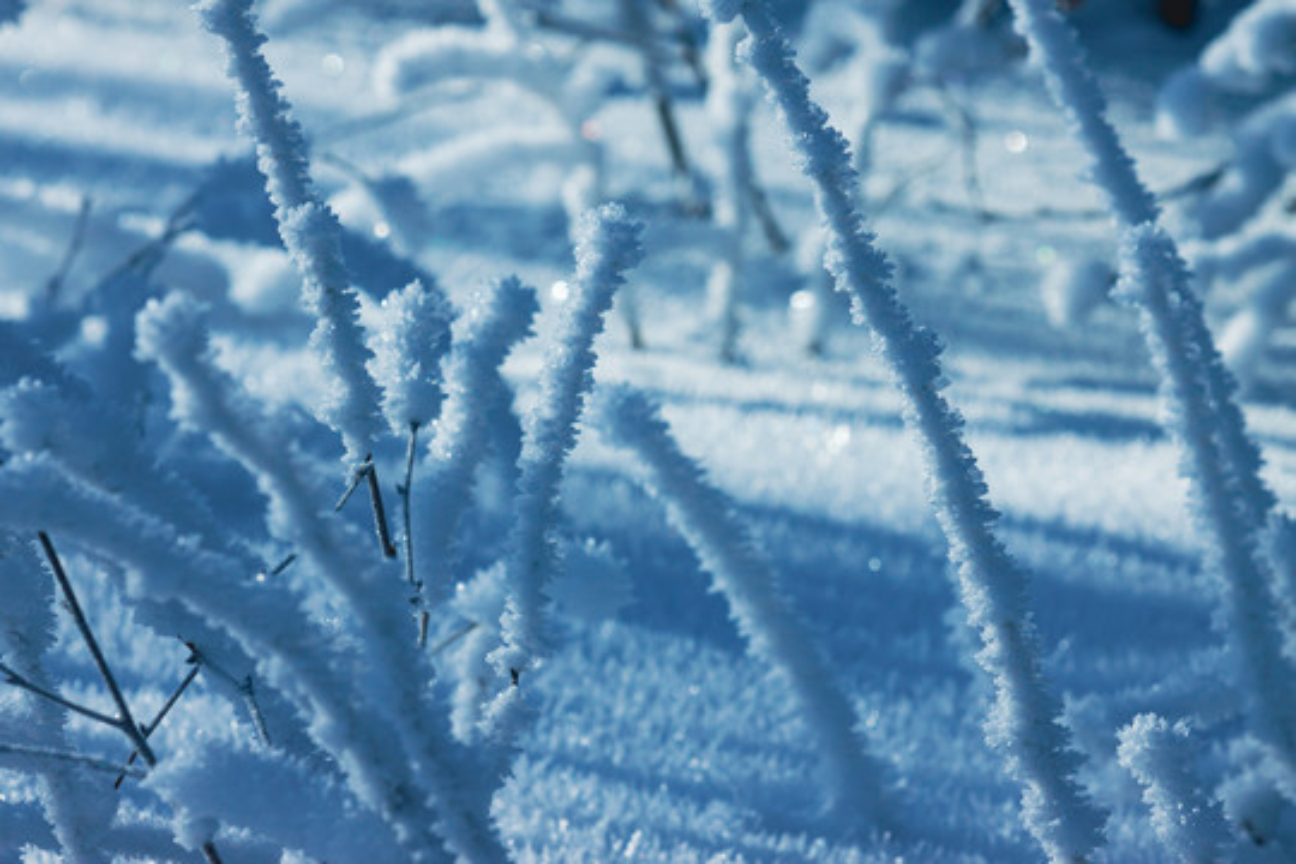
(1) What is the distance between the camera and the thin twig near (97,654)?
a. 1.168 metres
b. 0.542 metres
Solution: b
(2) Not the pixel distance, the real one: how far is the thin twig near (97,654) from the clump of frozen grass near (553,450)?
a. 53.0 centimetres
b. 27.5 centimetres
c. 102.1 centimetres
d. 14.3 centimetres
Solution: d
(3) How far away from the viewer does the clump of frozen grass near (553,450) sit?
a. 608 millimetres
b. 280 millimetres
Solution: a
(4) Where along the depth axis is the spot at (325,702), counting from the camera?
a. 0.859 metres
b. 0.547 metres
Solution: b
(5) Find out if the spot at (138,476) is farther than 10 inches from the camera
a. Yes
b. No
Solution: a
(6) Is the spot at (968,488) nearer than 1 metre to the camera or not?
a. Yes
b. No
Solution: a
